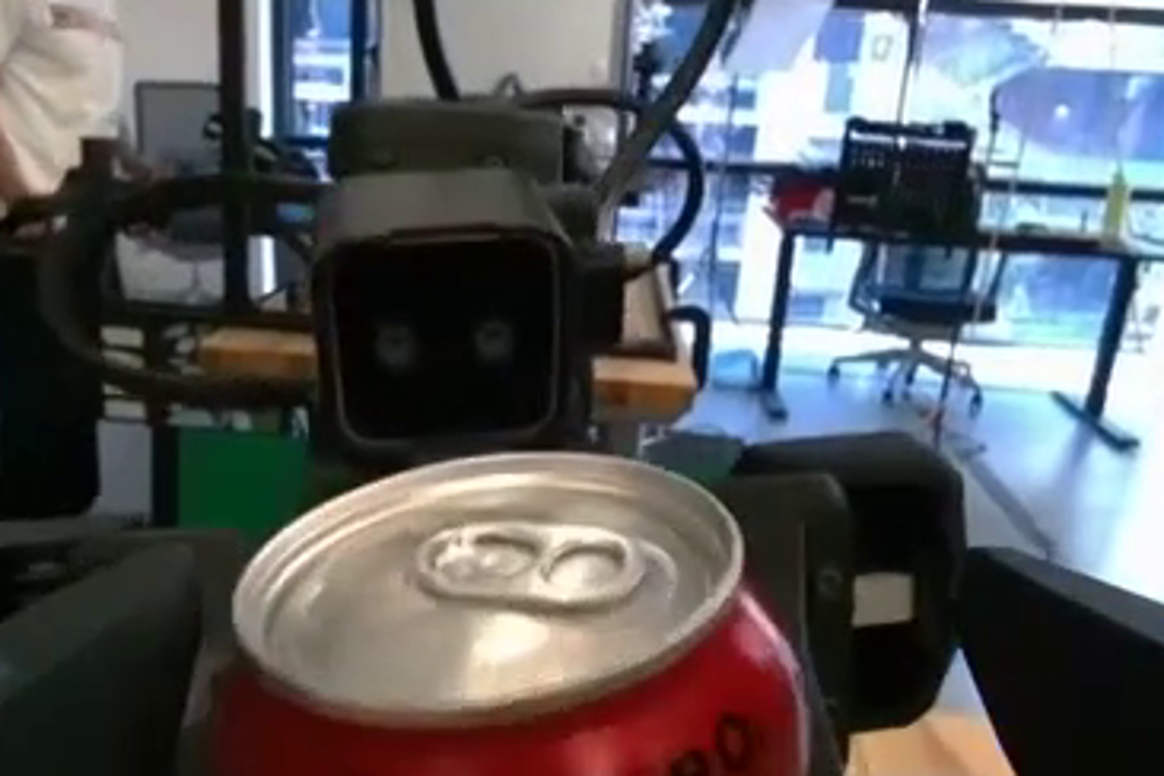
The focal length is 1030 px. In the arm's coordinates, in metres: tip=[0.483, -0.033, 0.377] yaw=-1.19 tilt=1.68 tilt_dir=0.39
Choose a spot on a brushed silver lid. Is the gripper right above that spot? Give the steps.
Brushed silver lid: pixel (485, 577)
Going straight down, the gripper lands at: (605, 598)
Offset right in the picture: about -0.013 m
Offset up in the picture: about 0.003 m
Picture right, in the arm's axes = (cos(yaw), sin(yaw)) = (cos(-1.19), sin(-1.19)) = (0.372, -0.928)
Picture up, in the arm's axes = (-sin(yaw), cos(yaw)) = (0.928, 0.372)
Move = offset right * picture right + offset up * picture up = -0.013 * (0.372, -0.928) + 0.003 * (0.928, 0.372) = (-0.002, 0.013) m
New position = tip + move = (0.483, -0.033) + (-0.002, 0.013) = (0.481, -0.020) m
Length of the move = sqrt((-0.002)^2 + 0.013^2) = 0.013 m
Lined up (within 0.02 m)? 0.013 < 0.02, so yes
